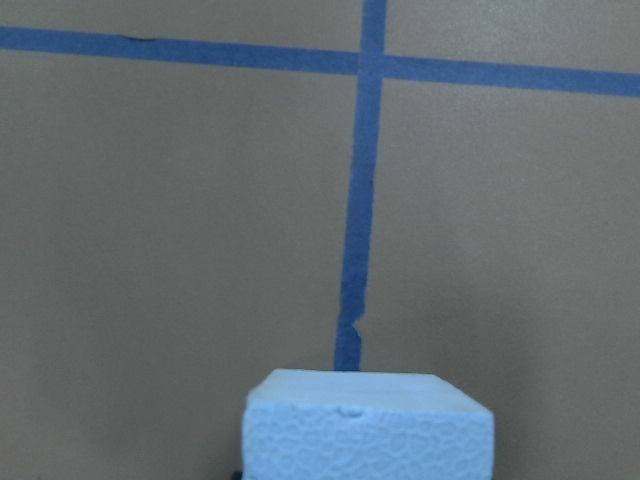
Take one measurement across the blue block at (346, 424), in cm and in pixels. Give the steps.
True size: about 5.7 cm
Endpoints: (243, 424), (493, 424)
Size in pixels = 493 - 243 = 250 px
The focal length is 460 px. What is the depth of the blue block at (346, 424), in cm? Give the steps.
Distance = focal length * true size / size in pixels = 460 * 5.7 / 250 = 10.5 cm
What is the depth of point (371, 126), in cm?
18.1
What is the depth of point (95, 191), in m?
0.18
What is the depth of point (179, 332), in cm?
17.1
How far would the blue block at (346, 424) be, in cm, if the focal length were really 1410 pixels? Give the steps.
Distance = focal length * true size / size in pixels = 1410 * 5.7 / 250 = 32.1 cm
